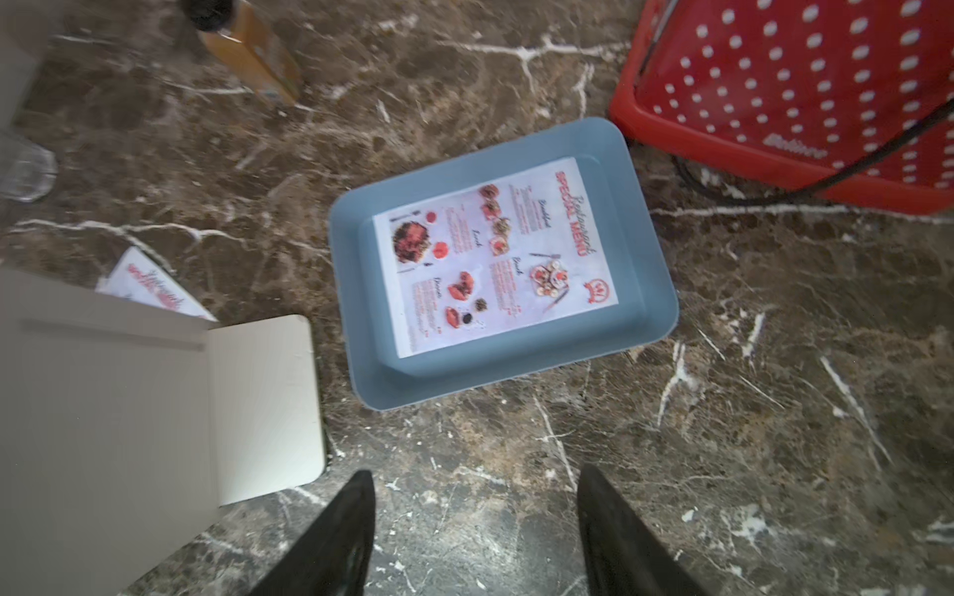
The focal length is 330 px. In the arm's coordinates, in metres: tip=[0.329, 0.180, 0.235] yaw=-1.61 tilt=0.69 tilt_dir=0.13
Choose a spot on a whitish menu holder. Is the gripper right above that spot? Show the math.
Whitish menu holder: pixel (104, 403)
Where the gripper would land: (508, 411)
Error right in the image ≈ -0.238 m
Error up in the image ≈ 0.011 m
Image right, in the arm's axes = (cos(yaw), sin(yaw)) = (cos(-1.61), sin(-1.61)) = (-0.039, -0.999)
Image up, in the arm's axes = (-sin(yaw), cos(yaw)) = (0.999, -0.039)
Move = error right × image right + error up × image up = -0.238 × (-0.039, -0.999) + 0.011 × (0.999, -0.039) = (0.020, 0.237) m
Target = tip + move = (0.329, 0.180) + (0.020, 0.237) = (0.349, 0.417) m
Distance to move = √(0.020² + 0.237²) = 0.238 m
Lined up (within 0.02 m)? 0.238 ≥ 0.02, so no
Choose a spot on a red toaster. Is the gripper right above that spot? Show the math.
Red toaster: pixel (800, 87)
Where the gripper would land: (508, 411)
Error right in the image ≈ 0.194 m
Error up in the image ≈ 0.200 m
Image right, in the arm's axes = (cos(yaw), sin(yaw)) = (cos(-1.61), sin(-1.61)) = (-0.039, -0.999)
Image up, in the arm's axes = (-sin(yaw), cos(yaw)) = (0.999, -0.039)
Move = error right × image right + error up × image up = 0.194 × (-0.039, -0.999) + 0.200 × (0.999, -0.039) = (0.192, -0.202) m
Target = tip + move = (0.329, 0.180) + (0.192, -0.202) = (0.521, -0.022) m
Distance to move = √(0.192² + (-0.202)²) = 0.279 m
Lined up (within 0.02 m)? 0.279 ≥ 0.02, so no
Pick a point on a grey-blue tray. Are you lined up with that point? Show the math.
Grey-blue tray: pixel (360, 309)
Where the gripper would land: (508, 411)
Error right in the image ≈ -0.134 m
Error up in the image ≈ 0.083 m
Image right, in the arm's axes = (cos(yaw), sin(yaw)) = (cos(-1.61), sin(-1.61)) = (-0.039, -0.999)
Image up, in the arm's axes = (-sin(yaw), cos(yaw)) = (0.999, -0.039)
Move = error right × image right + error up × image up = -0.134 × (-0.039, -0.999) + 0.083 × (0.999, -0.039) = (0.088, 0.131) m
Target = tip + move = (0.329, 0.180) + (0.088, 0.131) = (0.417, 0.311) m
Distance to move = √(0.088² + 0.131²) = 0.158 m
Lined up (within 0.02 m)? 0.158 ≥ 0.02, so no
